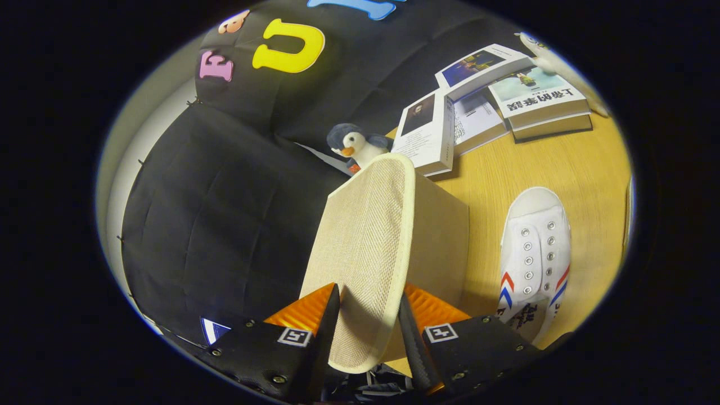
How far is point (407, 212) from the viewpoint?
13.3 centimetres

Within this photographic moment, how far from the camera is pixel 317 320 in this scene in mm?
83

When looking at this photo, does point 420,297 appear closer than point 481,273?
Yes

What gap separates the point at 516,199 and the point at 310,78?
803 mm

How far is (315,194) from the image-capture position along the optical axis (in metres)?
1.08

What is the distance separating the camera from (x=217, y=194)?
0.77m

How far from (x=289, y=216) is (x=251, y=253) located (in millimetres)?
327

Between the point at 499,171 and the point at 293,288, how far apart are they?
3.460ft

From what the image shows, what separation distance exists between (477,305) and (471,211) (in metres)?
0.16

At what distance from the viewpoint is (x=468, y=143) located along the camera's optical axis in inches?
10.90

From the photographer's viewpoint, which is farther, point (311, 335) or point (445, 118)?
point (445, 118)

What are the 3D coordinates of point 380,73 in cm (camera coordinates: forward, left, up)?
(45.5, -4.7, 52.4)

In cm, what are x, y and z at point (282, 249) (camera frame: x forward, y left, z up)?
(91.3, 46.0, -24.7)

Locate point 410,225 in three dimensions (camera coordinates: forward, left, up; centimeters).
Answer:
(12.8, -3.2, -1.3)

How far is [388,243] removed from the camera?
129mm

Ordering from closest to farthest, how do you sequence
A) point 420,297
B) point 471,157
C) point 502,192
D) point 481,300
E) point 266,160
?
point 420,297 → point 481,300 → point 502,192 → point 471,157 → point 266,160

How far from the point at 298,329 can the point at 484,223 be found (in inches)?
10.31

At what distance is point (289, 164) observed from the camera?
1030mm

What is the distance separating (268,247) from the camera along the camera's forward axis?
2.872ft

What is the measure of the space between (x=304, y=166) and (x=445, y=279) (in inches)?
42.95

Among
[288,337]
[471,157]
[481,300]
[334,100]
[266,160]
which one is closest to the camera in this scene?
[288,337]

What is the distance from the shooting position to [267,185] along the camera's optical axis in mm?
942

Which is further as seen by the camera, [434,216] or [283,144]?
[283,144]
